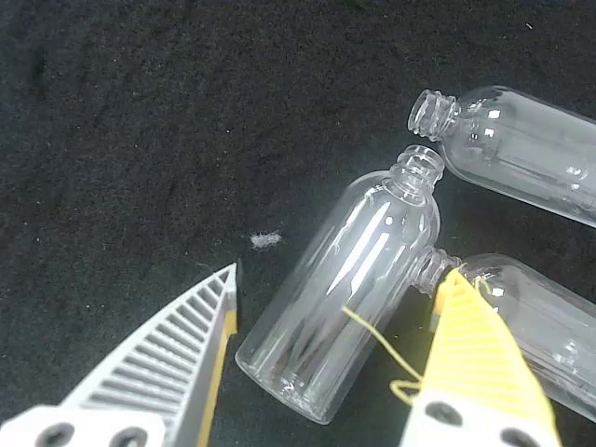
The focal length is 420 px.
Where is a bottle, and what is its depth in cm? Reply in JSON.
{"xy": [304, 351], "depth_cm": 15.3}
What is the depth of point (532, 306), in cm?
14.9
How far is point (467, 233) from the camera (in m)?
0.192
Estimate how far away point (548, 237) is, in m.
0.193
